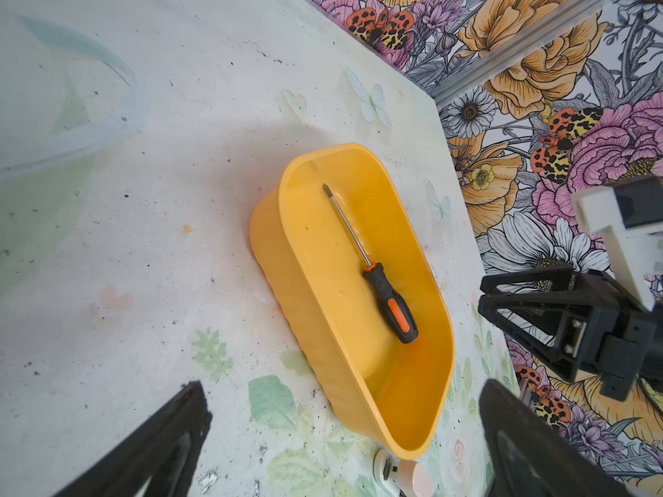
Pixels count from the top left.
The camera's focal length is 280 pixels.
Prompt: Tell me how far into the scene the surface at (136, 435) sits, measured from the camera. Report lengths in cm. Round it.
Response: The surface at (136, 435) sits about 8 centimetres away.

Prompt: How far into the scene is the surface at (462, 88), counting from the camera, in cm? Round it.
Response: I'd say 72 centimetres.

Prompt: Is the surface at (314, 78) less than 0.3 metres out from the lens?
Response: No.

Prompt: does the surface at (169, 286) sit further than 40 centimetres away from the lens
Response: No.

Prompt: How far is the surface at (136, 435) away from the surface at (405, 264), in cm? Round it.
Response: I'd say 29 centimetres.

